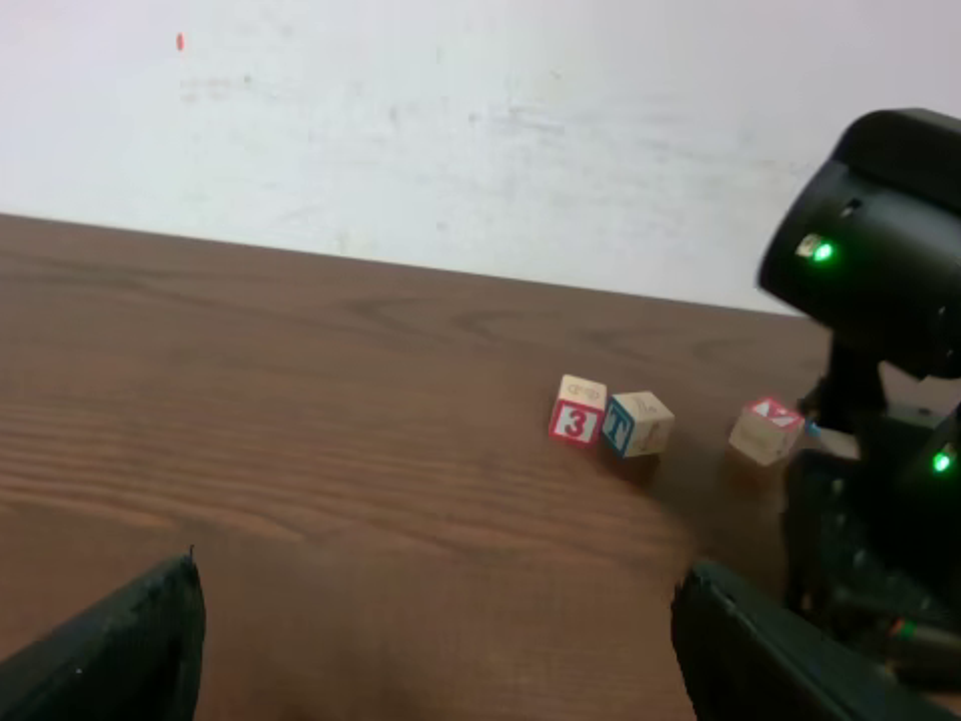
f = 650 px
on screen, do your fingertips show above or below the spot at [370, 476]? Below.
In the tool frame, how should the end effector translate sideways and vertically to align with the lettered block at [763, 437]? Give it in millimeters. Right 208 millimeters and down 156 millimeters.
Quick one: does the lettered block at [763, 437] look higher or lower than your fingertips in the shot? Higher.
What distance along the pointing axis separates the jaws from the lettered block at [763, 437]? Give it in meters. Approx. 0.283 meters.
